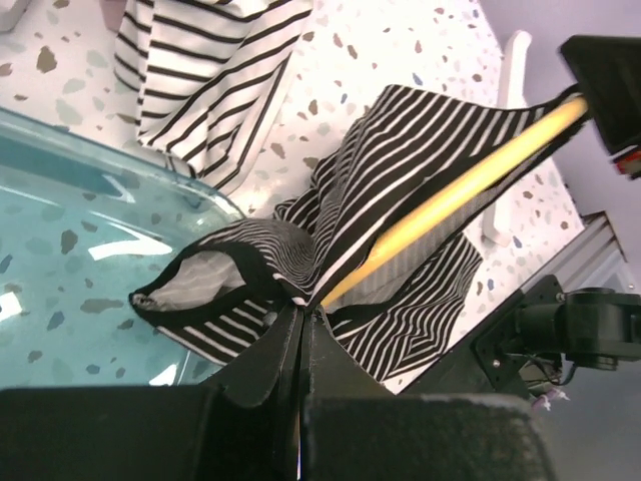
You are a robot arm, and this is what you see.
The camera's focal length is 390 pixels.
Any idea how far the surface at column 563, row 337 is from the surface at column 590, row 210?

Somewhere around 34.4 cm.

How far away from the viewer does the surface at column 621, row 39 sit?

22.1 cm from the camera.

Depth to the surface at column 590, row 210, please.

68.9 cm from the camera.

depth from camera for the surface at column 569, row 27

Close to 59.3 cm.

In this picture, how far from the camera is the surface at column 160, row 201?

Roughly 32.5 cm.

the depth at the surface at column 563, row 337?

45.7 cm from the camera.

